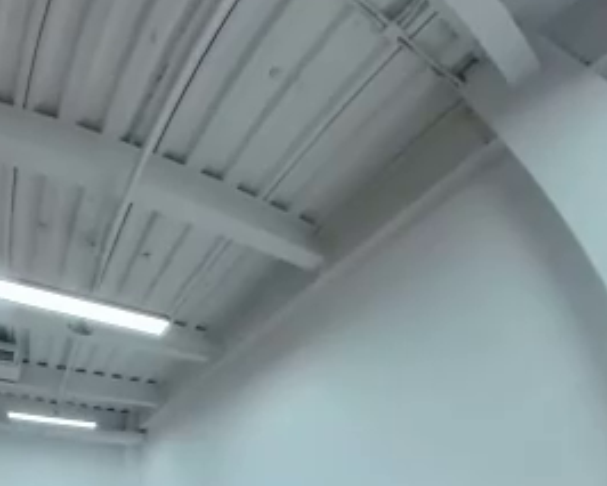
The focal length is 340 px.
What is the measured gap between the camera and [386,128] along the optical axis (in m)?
2.243

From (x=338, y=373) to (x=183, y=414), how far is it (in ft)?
8.164

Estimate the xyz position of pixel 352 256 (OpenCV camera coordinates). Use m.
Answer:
(0.332, 0.086, 2.386)

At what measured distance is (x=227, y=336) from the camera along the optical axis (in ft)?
10.950

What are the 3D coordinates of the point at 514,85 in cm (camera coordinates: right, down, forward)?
(106.1, -86.2, 170.6)

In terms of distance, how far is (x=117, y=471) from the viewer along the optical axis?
153.75 inches

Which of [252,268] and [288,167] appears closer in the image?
[288,167]

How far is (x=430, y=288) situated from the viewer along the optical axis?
1.938 meters

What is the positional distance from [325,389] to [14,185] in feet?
8.258

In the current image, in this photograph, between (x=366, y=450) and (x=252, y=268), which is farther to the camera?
(x=252, y=268)

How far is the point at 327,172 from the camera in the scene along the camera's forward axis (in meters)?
2.423

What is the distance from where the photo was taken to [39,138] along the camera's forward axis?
1569mm

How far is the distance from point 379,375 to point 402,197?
1109 mm

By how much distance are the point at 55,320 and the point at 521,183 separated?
3.605 metres

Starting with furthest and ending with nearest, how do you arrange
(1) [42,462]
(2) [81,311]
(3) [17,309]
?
1. (1) [42,462]
2. (3) [17,309]
3. (2) [81,311]

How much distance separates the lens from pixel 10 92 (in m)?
1.558

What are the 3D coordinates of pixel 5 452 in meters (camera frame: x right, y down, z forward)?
(-4.245, 2.620, 3.167)

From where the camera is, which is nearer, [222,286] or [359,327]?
[359,327]

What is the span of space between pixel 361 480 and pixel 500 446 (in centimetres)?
84.7

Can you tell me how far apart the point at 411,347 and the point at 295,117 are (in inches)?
58.40

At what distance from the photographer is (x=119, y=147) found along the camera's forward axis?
1.887 meters

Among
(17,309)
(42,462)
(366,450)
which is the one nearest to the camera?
(366,450)

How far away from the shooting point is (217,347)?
3391 mm
